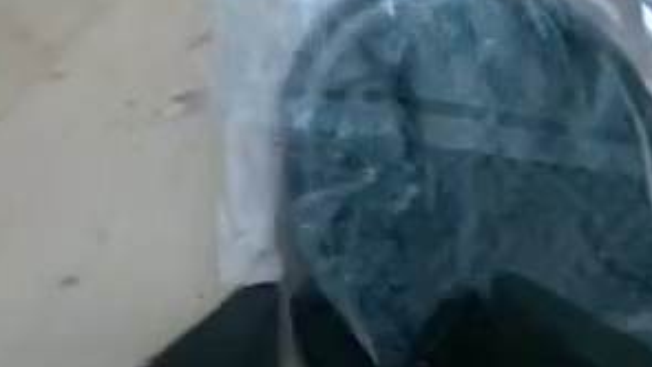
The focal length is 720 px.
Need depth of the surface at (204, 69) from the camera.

5.0 inches

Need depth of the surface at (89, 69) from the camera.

4.8 inches

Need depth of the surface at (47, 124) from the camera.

4.5 inches

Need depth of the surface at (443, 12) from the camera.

5.3 inches

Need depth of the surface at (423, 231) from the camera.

4.5 inches

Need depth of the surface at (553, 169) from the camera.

4.9 inches

